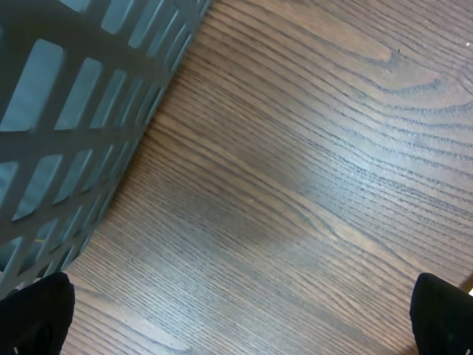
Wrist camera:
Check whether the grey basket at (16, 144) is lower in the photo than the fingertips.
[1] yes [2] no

[2]

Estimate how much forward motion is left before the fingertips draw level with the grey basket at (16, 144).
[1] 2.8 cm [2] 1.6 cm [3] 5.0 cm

[2]

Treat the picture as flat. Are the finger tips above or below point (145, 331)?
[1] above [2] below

[1]

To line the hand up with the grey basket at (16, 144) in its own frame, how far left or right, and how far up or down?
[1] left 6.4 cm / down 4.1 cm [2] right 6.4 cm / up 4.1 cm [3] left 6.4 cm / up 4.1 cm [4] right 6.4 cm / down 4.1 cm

[3]

